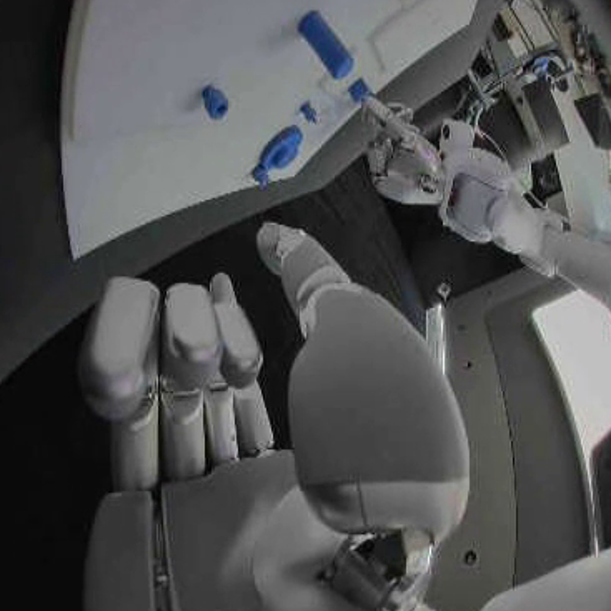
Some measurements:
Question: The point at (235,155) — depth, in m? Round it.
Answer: 0.2 metres or so.

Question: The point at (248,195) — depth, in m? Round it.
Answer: 0.4 metres or so.

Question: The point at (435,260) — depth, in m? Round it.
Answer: 2.5 metres or so.

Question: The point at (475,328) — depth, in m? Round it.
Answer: 2.0 metres or so.

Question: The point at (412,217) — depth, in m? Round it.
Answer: 2.5 metres or so.

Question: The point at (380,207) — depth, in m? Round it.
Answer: 2.5 metres or so.

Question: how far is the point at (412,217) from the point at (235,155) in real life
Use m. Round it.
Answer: That's roughly 2.8 metres.

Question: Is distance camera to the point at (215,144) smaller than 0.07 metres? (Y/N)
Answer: N

